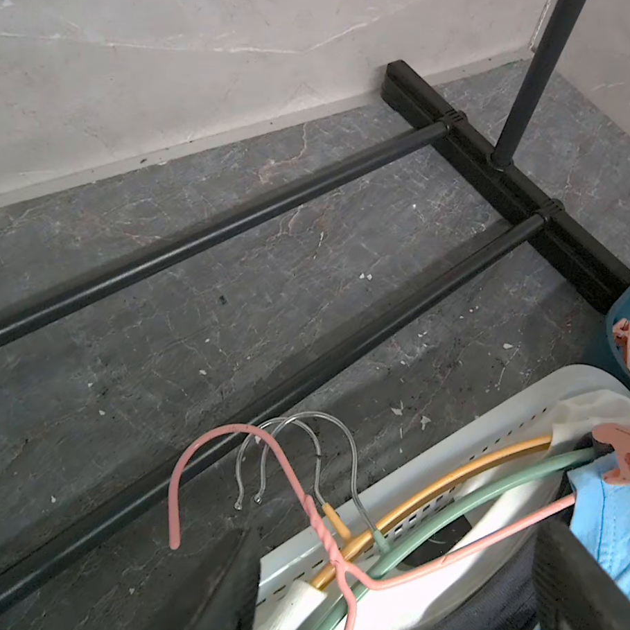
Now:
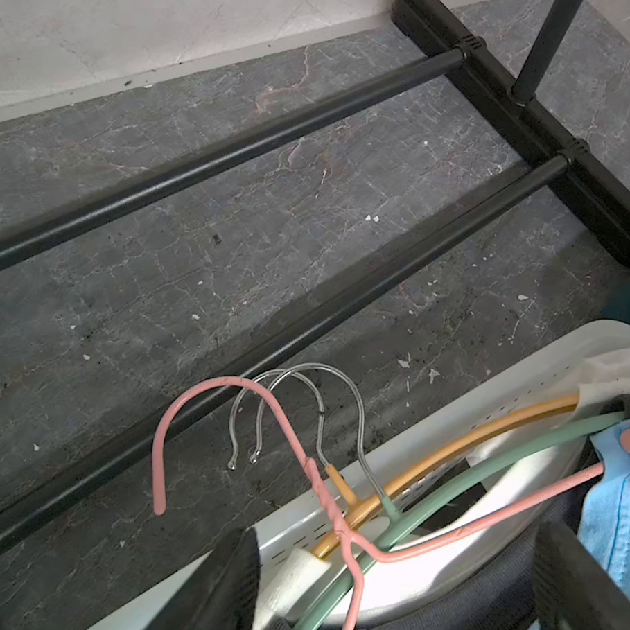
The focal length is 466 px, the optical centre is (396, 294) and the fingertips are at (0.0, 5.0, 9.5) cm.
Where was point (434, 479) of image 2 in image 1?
[422, 514]
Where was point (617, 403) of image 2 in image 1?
[586, 439]
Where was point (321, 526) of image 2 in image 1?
[319, 562]
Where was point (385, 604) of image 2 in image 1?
out of view
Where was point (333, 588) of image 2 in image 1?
[329, 616]
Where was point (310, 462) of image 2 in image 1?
[308, 500]
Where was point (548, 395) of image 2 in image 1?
[526, 435]
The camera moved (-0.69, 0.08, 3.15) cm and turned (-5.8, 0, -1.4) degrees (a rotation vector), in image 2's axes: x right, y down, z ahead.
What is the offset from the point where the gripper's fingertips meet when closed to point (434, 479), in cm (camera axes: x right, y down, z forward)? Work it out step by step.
Match in image 1: (422, 514)
Lens distortion: small, but non-square pixels can throw off triangulation
Depth ≈ 21.9 cm
Right of the camera ≈ 1.8 cm
Down from the camera ≈ 8.1 cm
From the fingertips = (right, down, depth) - fingertips = (1.8, 8.1, 21.9) - (0.0, 5.0, 9.5) = (1.8, 3.1, 12.4) cm
Would closing now pinch that exact spot? no
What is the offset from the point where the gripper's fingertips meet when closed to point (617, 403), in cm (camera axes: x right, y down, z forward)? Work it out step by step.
Match in image 1: (586, 439)
Lens distortion: small
With the camera's turn undone = (586, 439) rotated by (5.8, 0, 1.4) degrees = (578, 393)
Disparity in x = 578 - 617 = -39 px
Pixels from centre = 578 - 396 = 182 px
Depth = (focal length * move right - pixels from centre * move ahead) / disparity = (466 * (-0.69) - 182 * 3.15) / (-39) = (-321.54 - 573.3) / (-39) = -894.84 / (-39) = 22.9 cm
Right of the camera ≈ 10.9 cm
Down from the camera ≈ 5.0 cm
From the fingertips = (right, down, depth) - fingertips = (10.9, 5.0, 22.9) - (0.0, 5.0, 9.5) = (10.9, 0.0, 13.4) cm
Would closing now pinch that exact spot? no
